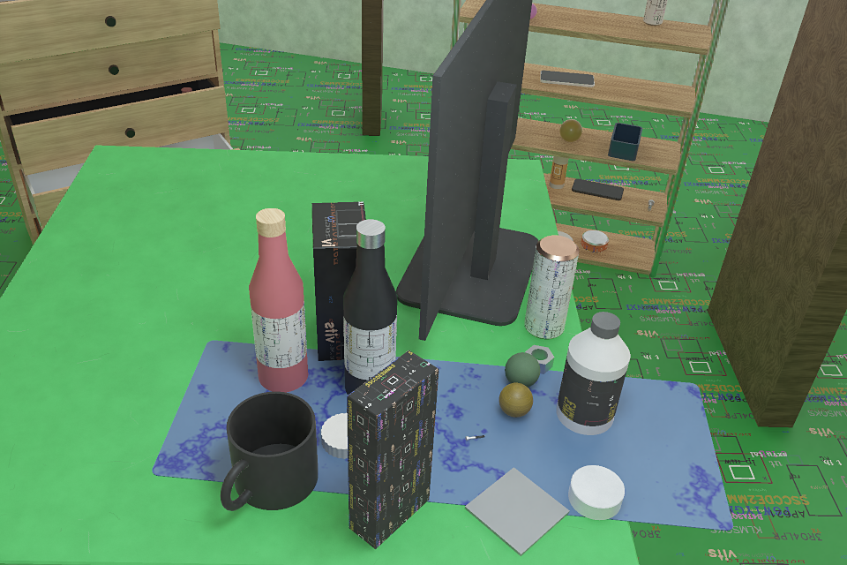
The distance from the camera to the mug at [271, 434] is 36 inches.
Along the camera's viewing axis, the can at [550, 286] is 41 inches out.
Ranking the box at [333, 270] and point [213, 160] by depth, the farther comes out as point [213, 160].
